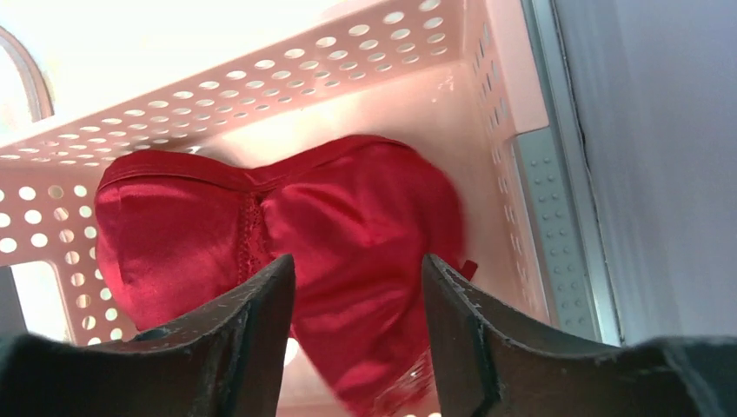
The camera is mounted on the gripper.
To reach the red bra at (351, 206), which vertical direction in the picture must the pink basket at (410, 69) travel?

down

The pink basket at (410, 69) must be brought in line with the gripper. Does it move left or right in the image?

left

